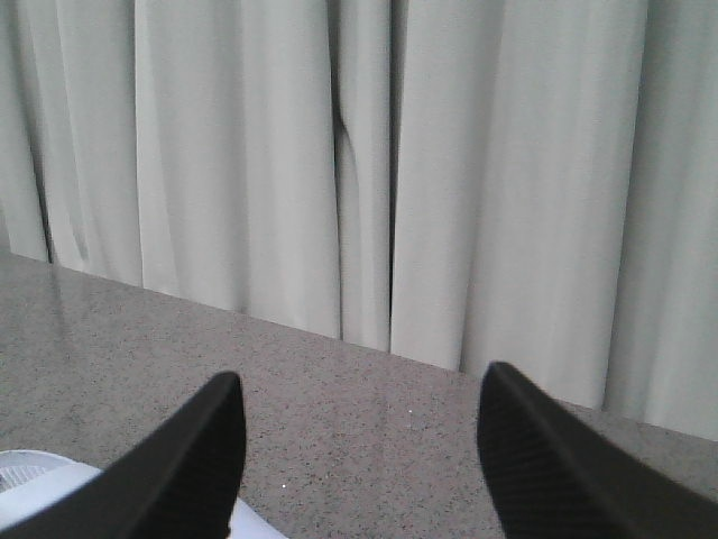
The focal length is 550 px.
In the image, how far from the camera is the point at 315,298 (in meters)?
0.77

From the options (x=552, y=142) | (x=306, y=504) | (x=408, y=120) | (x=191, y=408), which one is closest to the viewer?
(x=191, y=408)

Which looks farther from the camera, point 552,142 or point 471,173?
point 471,173

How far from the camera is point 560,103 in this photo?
0.58 meters

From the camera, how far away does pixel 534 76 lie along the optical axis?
59.2 centimetres

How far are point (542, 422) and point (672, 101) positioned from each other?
562mm

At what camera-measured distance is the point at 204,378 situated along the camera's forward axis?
0.66 metres

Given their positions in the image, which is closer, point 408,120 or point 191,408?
point 191,408

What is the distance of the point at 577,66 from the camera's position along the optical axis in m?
0.56

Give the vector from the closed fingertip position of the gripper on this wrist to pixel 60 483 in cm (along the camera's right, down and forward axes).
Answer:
(-20.1, 11.7, 24.9)

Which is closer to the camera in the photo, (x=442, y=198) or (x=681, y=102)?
(x=681, y=102)

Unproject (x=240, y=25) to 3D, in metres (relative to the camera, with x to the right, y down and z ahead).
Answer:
(-0.161, -0.304, 0.724)

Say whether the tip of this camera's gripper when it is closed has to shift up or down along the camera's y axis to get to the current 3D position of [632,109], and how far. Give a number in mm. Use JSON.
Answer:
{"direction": "up", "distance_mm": 178}

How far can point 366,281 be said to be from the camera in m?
0.72

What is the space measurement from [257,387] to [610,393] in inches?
16.23

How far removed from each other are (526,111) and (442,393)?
336mm

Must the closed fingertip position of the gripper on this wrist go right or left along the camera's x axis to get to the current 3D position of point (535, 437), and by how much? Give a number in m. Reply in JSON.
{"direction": "right", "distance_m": 0.026}

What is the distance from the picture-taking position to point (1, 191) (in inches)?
38.76

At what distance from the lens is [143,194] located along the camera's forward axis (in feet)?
2.75

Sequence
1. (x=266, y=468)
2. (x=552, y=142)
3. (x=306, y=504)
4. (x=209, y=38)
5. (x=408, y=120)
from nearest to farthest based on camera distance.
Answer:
(x=306, y=504) < (x=266, y=468) < (x=552, y=142) < (x=408, y=120) < (x=209, y=38)

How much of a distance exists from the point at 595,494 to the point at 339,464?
49.5 cm

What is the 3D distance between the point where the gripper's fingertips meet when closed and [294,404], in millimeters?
523

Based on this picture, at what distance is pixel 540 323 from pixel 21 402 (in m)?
0.59

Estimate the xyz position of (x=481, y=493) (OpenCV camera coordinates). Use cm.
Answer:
(10.8, 21.4, 50.4)

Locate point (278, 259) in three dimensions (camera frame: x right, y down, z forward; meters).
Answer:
(-0.123, 0.003, 0.799)

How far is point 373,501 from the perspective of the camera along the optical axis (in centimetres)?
48.7

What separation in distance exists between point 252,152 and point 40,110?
1.380 ft
